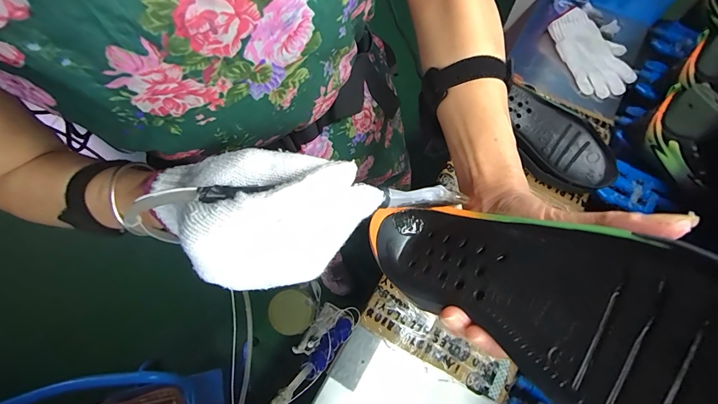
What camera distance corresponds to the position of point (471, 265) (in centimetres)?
22.4

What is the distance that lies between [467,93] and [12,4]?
0.896ft

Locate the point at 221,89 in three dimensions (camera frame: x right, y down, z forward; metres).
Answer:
(-0.081, -0.066, 0.196)

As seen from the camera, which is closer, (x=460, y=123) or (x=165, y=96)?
(x=165, y=96)

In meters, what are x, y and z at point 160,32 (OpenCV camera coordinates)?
(-0.092, -0.079, 0.155)

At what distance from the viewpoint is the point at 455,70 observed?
0.964ft

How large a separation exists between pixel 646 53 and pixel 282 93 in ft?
3.016

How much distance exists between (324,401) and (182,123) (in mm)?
458

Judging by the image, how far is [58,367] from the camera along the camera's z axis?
86.5cm

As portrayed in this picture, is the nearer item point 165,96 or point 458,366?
point 165,96

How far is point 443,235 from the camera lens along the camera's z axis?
10.23 inches

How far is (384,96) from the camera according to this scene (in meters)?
0.415

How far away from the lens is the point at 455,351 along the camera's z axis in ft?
1.685

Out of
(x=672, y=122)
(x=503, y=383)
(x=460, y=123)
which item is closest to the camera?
(x=460, y=123)

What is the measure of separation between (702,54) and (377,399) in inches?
33.24

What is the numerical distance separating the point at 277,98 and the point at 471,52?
174 millimetres

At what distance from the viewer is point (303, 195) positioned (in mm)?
187

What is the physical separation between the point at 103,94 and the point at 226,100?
0.199 ft

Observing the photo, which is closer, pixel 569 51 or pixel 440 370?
pixel 440 370

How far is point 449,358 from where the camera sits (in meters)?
0.512

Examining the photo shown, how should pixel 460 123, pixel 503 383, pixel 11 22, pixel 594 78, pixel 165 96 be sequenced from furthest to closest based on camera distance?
pixel 594 78
pixel 503 383
pixel 460 123
pixel 165 96
pixel 11 22

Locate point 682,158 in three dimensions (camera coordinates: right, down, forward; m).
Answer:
(0.568, -0.076, 0.585)

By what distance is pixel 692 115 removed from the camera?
0.557m
